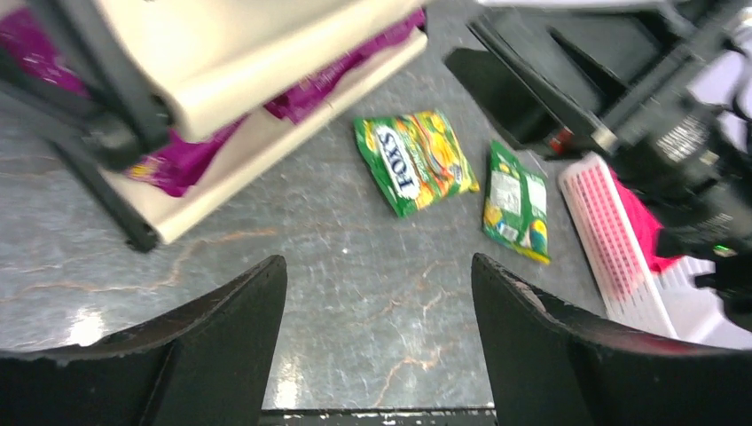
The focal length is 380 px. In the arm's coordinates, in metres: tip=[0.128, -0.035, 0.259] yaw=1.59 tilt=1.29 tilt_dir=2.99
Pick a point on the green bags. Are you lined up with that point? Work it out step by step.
Green bags: at (415, 160)
Spot straight below the gripper: (243, 319)
Gap right in the picture: about 0.184 m
Gap up in the picture: about 0.203 m
Picture right, in the arm's axes = (cos(yaw), sin(yaw)) = (cos(1.59), sin(1.59)) = (-0.019, 1.000)
Picture up, in the arm's axes = (-sin(yaw), cos(yaw)) = (-1.000, -0.019)
Move = gap right * picture right + gap up * picture up = 0.184 * (-0.019, 1.000) + 0.203 * (-1.000, -0.019) = (-0.206, 0.180) m
Goal = tip + move = (0.128, -0.035) + (-0.206, 0.180) = (-0.078, 0.145) m
Length of the move = sqrt((-0.206)^2 + 0.180^2) = 0.274 m
Lined up (within 0.02 m)? 0.274 >= 0.02, so no
